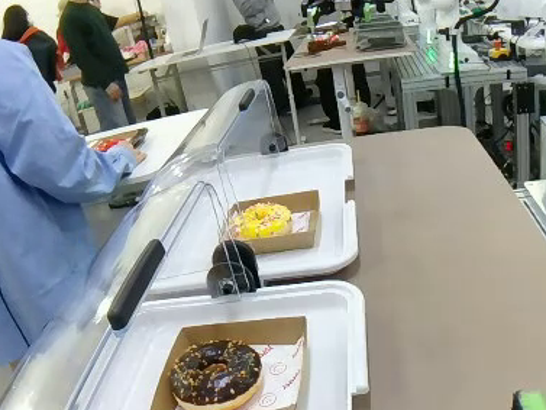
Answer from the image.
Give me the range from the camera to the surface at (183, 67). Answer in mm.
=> 3865 mm
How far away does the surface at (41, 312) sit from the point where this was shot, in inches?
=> 36.0 in
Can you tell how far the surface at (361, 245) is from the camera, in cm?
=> 71.0 cm
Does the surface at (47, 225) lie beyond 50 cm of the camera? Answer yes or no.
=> Yes
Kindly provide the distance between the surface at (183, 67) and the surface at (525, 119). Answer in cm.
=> 250.1 cm
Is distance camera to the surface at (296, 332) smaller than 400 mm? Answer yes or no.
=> No
